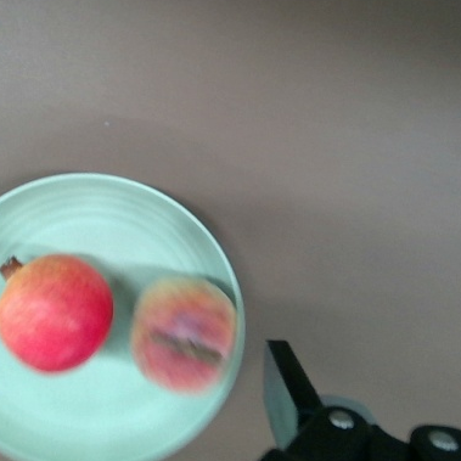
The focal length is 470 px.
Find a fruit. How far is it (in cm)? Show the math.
Position in the image: (56, 307)
Endpoints: (54, 254), (54, 371)
Size in the image = 371 - 254 = 117 px
Physical size ~ 7.4 cm
Depth = focal length * physical size / size in the image = 470 * 7.4 / 117 = 29.7 cm
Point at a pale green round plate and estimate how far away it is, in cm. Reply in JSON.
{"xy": [97, 414], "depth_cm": 36.8}
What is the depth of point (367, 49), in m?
0.356
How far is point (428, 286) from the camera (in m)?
0.373
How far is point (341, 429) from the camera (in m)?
0.100
